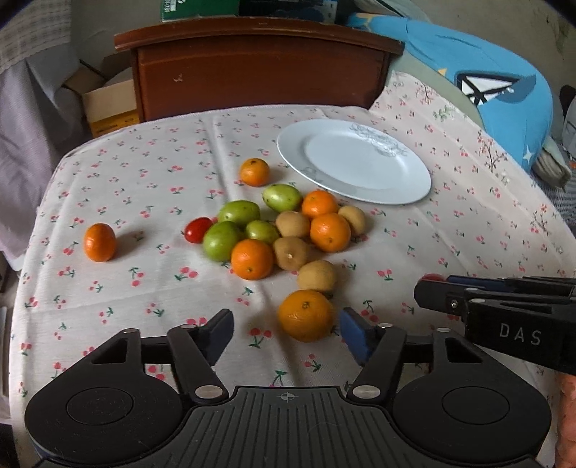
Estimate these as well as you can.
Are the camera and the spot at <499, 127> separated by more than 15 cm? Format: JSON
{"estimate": true}
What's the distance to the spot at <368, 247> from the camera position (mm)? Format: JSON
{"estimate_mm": 232}
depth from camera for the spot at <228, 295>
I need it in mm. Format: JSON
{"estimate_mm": 189}
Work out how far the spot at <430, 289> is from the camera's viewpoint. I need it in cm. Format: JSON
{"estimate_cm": 15.3}
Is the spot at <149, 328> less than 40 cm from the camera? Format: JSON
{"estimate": true}
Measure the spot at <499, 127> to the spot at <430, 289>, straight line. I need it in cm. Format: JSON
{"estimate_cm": 29.5}
